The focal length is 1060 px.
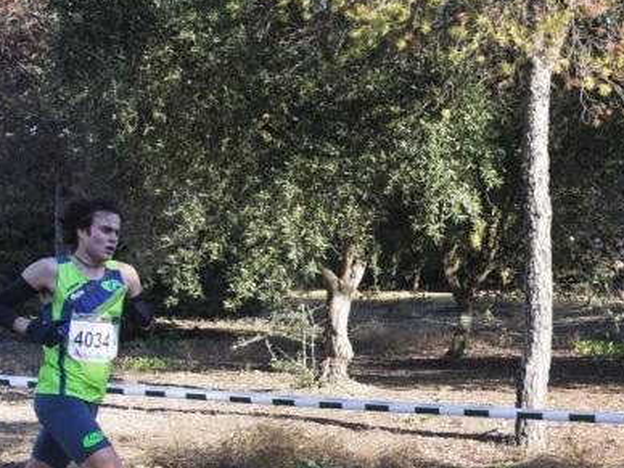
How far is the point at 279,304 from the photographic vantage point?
1730 cm

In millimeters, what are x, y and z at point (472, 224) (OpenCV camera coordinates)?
(2748, -164, 18024)

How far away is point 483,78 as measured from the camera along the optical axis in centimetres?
1280

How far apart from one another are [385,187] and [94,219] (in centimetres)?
1001

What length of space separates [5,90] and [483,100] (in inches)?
736

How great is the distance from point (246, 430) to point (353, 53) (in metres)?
4.15

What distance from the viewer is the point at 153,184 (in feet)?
57.5

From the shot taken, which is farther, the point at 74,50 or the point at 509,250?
the point at 509,250

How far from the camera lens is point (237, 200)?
636 inches

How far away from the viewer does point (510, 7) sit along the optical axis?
32.1ft

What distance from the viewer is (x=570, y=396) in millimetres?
14767

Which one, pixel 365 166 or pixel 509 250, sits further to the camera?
pixel 509 250

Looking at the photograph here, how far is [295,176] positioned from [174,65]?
230cm

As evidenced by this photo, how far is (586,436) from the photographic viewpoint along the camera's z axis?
11.6m

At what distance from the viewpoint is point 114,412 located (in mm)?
13804

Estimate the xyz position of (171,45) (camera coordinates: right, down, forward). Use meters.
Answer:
(-1.91, -2.58, 14.72)

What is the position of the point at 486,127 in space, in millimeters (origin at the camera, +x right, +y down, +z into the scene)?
(2644, -1606, 15846)

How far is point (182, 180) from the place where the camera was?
54.9ft

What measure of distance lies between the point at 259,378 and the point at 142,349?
362 inches

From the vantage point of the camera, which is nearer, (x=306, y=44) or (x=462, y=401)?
(x=306, y=44)

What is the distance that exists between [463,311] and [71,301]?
1673 cm

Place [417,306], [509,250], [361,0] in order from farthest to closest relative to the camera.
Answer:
[417,306] > [509,250] > [361,0]

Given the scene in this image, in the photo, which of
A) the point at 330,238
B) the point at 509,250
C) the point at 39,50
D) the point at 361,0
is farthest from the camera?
the point at 39,50
